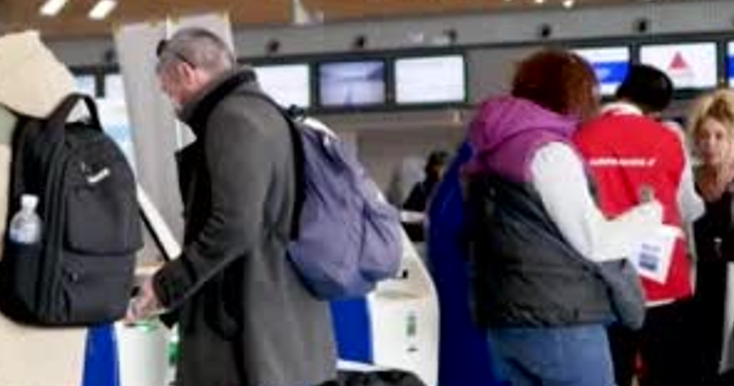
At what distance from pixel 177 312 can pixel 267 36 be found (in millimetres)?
13285

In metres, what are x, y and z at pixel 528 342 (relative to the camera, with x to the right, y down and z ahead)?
(0.40, 0.37, 5.28)

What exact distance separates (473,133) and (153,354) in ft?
3.22

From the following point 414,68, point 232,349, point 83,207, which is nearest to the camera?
point 83,207

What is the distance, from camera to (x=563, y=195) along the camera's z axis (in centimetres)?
521

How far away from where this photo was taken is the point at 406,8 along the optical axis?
34369 mm

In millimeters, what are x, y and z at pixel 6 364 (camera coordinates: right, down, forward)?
(-622, 296, 3688)

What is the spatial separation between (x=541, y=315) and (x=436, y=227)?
133 centimetres

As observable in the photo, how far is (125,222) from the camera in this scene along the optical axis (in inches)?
151

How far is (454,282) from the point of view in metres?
6.54

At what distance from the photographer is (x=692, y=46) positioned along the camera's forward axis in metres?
15.6

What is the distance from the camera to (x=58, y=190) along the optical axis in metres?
3.73

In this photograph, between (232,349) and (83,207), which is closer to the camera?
(83,207)

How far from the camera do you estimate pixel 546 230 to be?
17.4ft

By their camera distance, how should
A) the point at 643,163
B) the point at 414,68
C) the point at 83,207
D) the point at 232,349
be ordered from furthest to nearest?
the point at 414,68, the point at 643,163, the point at 232,349, the point at 83,207

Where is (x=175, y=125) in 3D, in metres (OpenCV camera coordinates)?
(-0.60, -0.21, 6.74)

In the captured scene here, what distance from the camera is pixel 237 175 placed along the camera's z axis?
4.66m

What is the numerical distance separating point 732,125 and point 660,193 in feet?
4.75

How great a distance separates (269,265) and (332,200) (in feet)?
0.72

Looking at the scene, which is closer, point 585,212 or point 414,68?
point 585,212

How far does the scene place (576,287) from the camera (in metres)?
5.26

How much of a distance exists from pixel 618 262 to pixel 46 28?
1113 inches

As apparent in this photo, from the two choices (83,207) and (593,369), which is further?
(593,369)
